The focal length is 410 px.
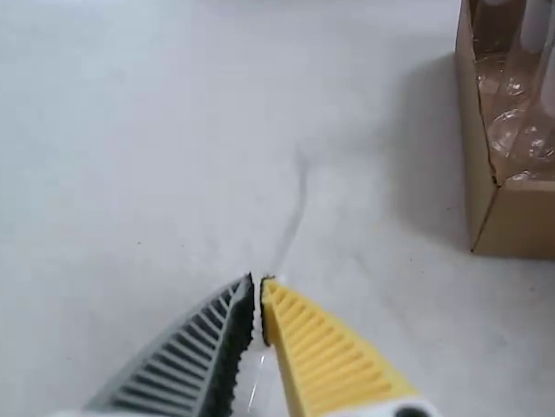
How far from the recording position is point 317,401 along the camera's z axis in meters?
0.086

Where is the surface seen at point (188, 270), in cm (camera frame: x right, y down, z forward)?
(-4.8, 3.4, 22.4)

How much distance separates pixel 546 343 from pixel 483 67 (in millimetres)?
176

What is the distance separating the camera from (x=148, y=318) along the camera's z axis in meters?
0.213

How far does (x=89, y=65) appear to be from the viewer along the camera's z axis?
362 mm

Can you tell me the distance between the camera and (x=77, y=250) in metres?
0.247

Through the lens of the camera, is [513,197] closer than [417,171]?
Yes

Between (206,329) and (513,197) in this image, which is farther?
(513,197)

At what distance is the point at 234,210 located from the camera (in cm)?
24.1

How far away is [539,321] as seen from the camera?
175 millimetres

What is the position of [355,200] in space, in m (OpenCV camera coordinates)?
(0.043, -0.004, 0.229)

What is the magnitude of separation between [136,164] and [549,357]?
253 mm

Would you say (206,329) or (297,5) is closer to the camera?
(206,329)

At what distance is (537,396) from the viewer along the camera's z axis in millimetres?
159

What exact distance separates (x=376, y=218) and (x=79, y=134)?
0.230 metres

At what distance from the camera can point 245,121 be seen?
0.283 meters

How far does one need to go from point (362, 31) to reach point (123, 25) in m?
0.225
